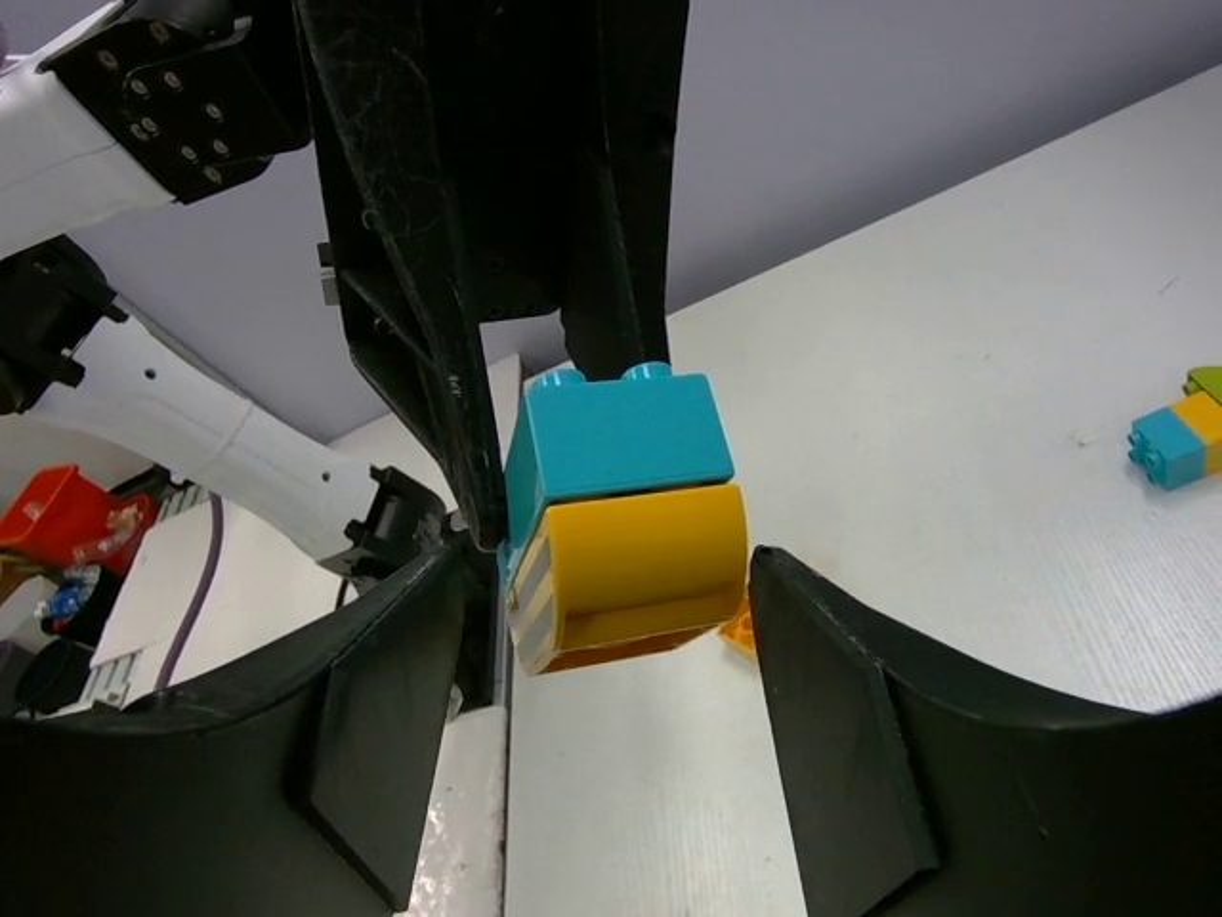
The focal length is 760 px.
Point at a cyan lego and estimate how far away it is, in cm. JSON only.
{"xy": [1169, 449], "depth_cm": 39.6}
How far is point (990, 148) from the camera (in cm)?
65.8
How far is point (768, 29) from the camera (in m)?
0.582
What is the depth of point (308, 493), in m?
0.492
